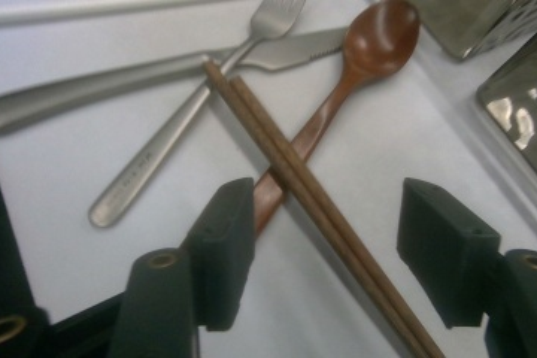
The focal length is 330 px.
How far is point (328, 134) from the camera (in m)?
0.177
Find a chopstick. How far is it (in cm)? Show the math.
Position in the image: (293, 172)
Edges: (312, 218), (333, 203)
Span in the image = √((333 - 312)² + (218 - 203)²) = 26 px
Actual span ≈ 1.2 cm
Depth = focal length · actual span / span in the image = 330 · 1.2 / 26 = 15.2 cm
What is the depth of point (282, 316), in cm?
13.8
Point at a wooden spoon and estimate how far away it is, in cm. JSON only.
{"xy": [381, 39], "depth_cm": 18.7}
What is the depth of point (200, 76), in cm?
17.6
